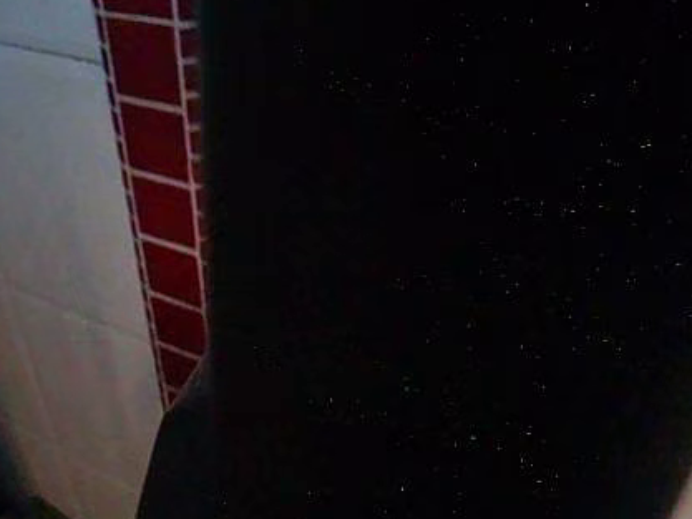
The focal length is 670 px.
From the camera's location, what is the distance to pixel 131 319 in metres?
0.50

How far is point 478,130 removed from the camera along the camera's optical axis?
0.185 ft

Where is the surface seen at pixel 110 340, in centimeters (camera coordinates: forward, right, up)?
(53.2, -19.1, -6.6)

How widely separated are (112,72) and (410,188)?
339 millimetres

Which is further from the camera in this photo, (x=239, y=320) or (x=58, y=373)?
(x=58, y=373)

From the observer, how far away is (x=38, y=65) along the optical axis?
388mm

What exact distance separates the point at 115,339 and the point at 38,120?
19.0cm

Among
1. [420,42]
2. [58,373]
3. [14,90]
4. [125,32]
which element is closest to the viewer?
[420,42]

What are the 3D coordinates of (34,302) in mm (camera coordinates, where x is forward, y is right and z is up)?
(549, -264, -37)

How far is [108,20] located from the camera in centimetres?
33.5

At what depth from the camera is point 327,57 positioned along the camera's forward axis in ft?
0.18

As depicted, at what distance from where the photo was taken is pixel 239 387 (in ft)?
0.20

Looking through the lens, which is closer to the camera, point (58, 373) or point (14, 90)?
point (14, 90)

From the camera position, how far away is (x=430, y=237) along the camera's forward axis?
5.8 cm

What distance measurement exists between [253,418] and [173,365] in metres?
0.45

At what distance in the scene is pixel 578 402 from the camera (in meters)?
0.06

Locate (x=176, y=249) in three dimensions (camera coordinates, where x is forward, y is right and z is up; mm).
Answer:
(413, -106, 6)

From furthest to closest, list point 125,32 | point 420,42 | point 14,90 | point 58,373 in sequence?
point 58,373, point 14,90, point 125,32, point 420,42

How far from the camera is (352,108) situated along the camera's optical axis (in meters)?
0.06

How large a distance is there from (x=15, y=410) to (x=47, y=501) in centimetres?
17.0

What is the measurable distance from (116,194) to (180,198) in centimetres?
6.6

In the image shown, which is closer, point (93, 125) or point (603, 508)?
point (603, 508)

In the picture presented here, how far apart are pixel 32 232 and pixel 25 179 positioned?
51 mm
